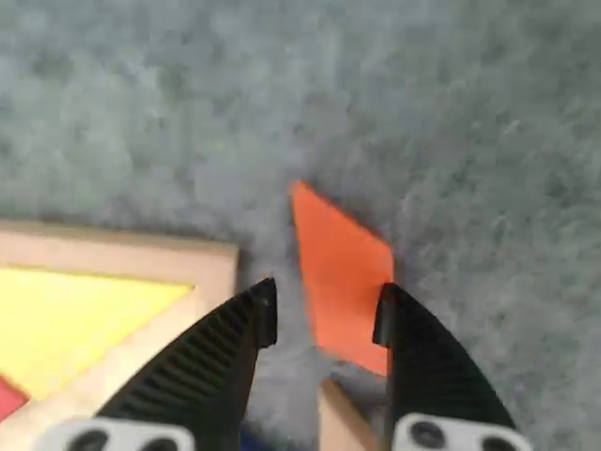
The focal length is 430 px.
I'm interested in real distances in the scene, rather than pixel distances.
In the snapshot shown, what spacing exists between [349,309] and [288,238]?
0.096ft

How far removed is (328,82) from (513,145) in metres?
0.05

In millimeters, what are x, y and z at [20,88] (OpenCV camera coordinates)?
(-71, -34, 110)

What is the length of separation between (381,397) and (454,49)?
0.11m

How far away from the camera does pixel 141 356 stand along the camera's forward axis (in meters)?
0.14

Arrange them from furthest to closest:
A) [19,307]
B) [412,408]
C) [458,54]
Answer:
[19,307], [458,54], [412,408]

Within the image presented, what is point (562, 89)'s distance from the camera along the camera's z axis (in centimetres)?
10.5

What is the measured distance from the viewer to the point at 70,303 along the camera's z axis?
0.408 feet

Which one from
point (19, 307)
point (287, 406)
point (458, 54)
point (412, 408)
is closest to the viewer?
point (412, 408)

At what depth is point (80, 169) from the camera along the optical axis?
11.8 cm

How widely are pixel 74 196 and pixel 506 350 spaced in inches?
5.54

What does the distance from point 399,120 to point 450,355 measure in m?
0.06

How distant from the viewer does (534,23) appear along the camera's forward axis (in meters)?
0.10

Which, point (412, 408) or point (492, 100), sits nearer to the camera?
point (412, 408)

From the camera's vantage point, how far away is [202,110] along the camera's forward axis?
11.1 centimetres

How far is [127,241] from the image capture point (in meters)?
0.12

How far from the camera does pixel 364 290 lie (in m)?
0.13

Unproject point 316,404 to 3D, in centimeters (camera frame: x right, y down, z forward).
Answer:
(0.8, 6.5, 15.1)

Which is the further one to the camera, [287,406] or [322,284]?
[287,406]

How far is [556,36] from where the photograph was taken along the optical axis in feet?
0.33

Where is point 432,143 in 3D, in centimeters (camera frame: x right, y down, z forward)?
(3.6, -2.0, 11.2)

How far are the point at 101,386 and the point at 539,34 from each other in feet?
0.55

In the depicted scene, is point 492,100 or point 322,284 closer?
point 492,100
